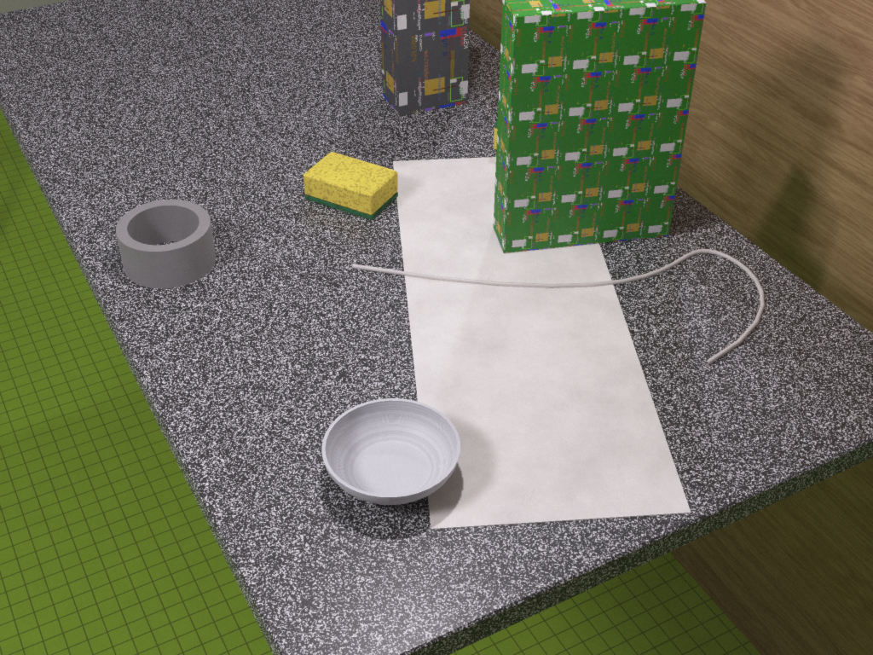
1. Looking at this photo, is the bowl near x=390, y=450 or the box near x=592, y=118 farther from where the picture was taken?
box
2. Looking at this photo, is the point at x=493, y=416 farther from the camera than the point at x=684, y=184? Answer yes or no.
No
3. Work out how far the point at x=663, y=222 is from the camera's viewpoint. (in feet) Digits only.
4.1
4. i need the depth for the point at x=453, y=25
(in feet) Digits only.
4.7
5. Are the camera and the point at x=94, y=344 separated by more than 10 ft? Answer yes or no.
No
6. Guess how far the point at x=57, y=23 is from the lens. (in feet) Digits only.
5.6
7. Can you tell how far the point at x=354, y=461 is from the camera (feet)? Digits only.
3.2
